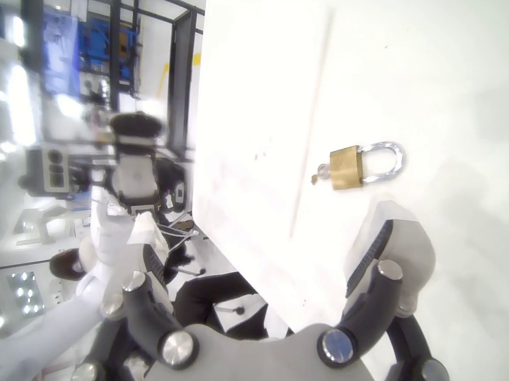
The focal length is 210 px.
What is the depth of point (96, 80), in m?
3.008
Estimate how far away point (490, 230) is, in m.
0.152
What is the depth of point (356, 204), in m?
0.239
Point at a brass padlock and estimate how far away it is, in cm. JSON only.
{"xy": [344, 169], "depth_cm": 23.2}
